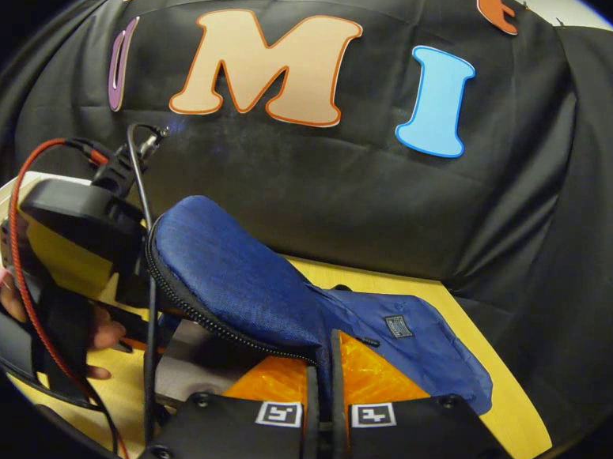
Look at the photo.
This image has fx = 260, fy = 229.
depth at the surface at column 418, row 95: 44.4 cm.
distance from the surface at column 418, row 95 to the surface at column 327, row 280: 51.3 cm.
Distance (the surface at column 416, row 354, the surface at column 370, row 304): 11.4 cm.
